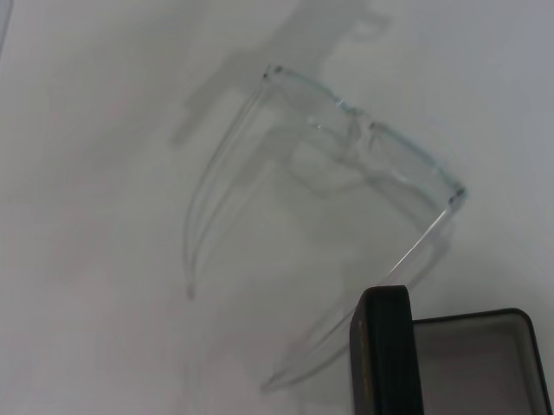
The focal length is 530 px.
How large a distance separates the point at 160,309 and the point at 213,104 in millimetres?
156

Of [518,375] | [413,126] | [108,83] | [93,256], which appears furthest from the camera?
[108,83]

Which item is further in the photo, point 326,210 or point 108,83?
point 108,83

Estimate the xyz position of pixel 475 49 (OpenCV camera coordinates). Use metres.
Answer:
(0.124, -0.098, 0.325)

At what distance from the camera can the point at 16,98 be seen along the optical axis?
1.637 ft

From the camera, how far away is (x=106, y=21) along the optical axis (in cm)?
49.0

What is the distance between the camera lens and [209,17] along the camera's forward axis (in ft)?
1.429

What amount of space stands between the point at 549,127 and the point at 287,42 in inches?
7.45

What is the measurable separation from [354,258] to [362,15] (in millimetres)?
178

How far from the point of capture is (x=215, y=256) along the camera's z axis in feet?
1.124

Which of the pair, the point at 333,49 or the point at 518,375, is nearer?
the point at 518,375

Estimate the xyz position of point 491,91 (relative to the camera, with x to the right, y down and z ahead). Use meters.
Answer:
(0.128, -0.069, 0.310)

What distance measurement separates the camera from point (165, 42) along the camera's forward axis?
445mm

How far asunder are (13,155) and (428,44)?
1.166 feet

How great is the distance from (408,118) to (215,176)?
5.31 inches

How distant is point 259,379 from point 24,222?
24.7cm

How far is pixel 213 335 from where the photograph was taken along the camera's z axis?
320 millimetres

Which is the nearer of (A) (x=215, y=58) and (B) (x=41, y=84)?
(A) (x=215, y=58)

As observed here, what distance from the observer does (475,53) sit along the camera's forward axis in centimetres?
32.3

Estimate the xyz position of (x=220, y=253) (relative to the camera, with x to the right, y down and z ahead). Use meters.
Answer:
(-0.033, 0.029, 0.341)

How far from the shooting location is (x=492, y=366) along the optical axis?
0.256 m

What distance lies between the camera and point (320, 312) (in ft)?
0.979

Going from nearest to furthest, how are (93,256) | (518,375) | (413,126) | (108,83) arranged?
(518,375)
(413,126)
(93,256)
(108,83)
